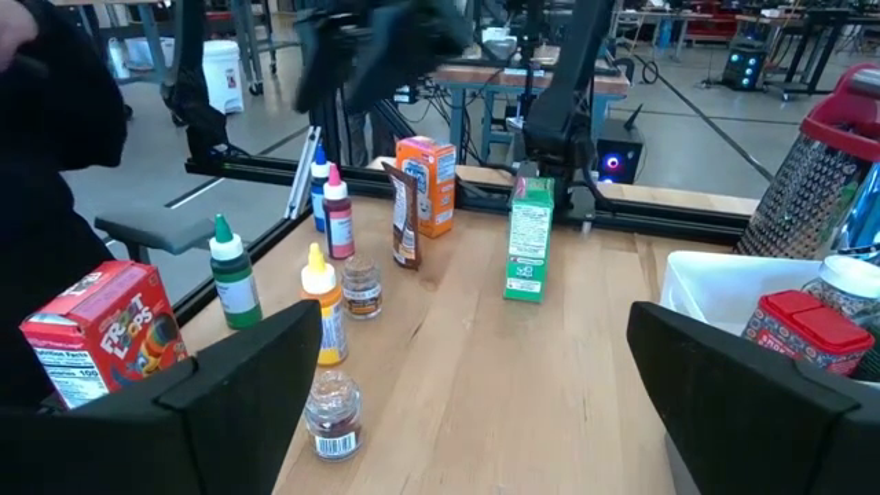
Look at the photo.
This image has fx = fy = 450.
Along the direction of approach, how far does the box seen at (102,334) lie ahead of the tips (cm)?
I'd say 14.8 centimetres.
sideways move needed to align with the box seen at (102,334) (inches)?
For the box seen at (102,334): 8.9 inches left.
